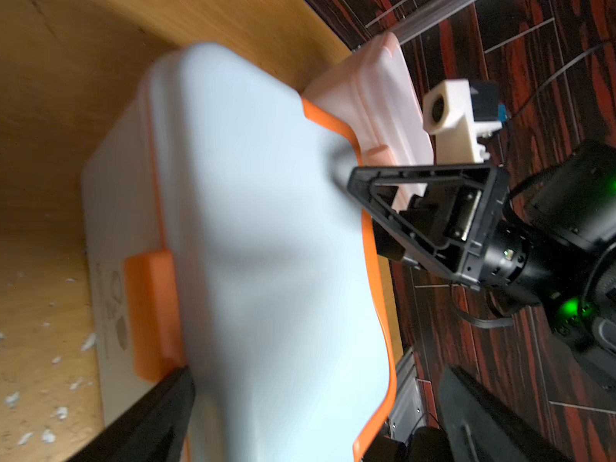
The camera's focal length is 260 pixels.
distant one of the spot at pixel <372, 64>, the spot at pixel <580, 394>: the spot at pixel <580, 394>
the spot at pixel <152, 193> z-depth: 11 centimeters
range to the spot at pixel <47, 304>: 17 centimeters
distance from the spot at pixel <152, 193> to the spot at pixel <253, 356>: 7 centimeters
